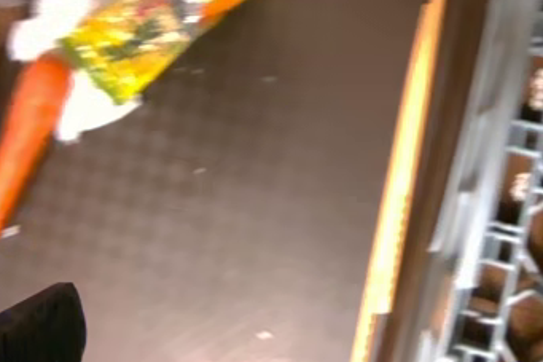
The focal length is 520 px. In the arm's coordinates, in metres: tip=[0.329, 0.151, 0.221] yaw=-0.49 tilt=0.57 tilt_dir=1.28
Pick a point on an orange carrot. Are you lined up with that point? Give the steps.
Orange carrot: pixel (35, 99)
Where the gripper would land: (383, 239)
Error right in the image ≈ -0.221 m
Error up in the image ≈ 0.086 m
Image right, in the arm's axes = (cos(yaw), sin(yaw)) = (cos(-0.49), sin(-0.49)) = (0.882, -0.471)
Image up, in the arm's axes = (-sin(yaw), cos(yaw)) = (0.471, 0.882)
Move = error right × image right + error up × image up = -0.221 × (0.882, -0.471) + 0.086 × (0.471, 0.882) = (-0.154, 0.180) m
Goal = tip + move = (0.329, 0.151) + (-0.154, 0.180) = (0.175, 0.331) m
Distance to move = √((-0.154)² + 0.180²) = 0.237 m
Lined up (within 0.02 m)? 0.237 ≥ 0.02, so no
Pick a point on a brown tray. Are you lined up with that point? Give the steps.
Brown tray: pixel (199, 214)
Where the gripper would land: (383, 239)
Error right in the image ≈ -0.119 m
Error up in the image ≈ 0.013 m
Image right, in the arm's axes = (cos(yaw), sin(yaw)) = (cos(-0.49), sin(-0.49)) = (0.882, -0.471)
Image up, in the arm's axes = (-sin(yaw), cos(yaw)) = (0.471, 0.882)
Move = error right × image right + error up × image up = -0.119 × (0.882, -0.471) + 0.013 × (0.471, 0.882) = (-0.099, 0.068) m
Goal = tip + move = (0.329, 0.151) + (-0.099, 0.068) = (0.230, 0.219) m
Distance to move = √((-0.099)² + 0.068²) = 0.120 m
Lined up (within 0.02 m)? 0.120 ≥ 0.02, so no
